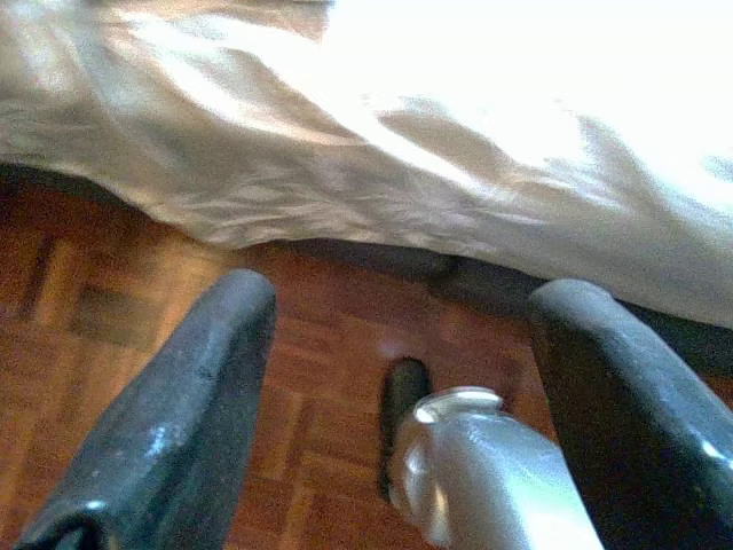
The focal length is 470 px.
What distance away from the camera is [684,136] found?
26.5 centimetres

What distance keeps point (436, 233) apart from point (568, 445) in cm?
29.6

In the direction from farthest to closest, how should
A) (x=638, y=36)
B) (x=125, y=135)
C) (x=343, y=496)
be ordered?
(x=343, y=496) > (x=125, y=135) > (x=638, y=36)

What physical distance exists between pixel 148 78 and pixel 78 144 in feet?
0.331

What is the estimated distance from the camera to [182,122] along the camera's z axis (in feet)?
0.999

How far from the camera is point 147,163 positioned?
13.85 inches

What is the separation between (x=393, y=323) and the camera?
71.0cm

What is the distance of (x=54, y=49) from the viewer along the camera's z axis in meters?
0.291

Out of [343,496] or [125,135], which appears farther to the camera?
[343,496]

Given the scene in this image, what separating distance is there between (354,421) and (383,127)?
1.696 ft

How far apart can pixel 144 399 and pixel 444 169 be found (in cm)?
25.9

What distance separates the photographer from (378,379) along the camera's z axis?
70.3 cm

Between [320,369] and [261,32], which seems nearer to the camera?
[261,32]

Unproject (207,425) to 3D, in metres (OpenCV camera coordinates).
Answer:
(-0.021, 0.020, 0.061)

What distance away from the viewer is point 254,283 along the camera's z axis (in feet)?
0.313

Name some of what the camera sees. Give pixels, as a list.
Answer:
- wood floor (138, 309)

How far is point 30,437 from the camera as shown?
0.687 m

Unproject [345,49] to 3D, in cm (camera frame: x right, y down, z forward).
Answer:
(-1.4, -13.6, 27.8)
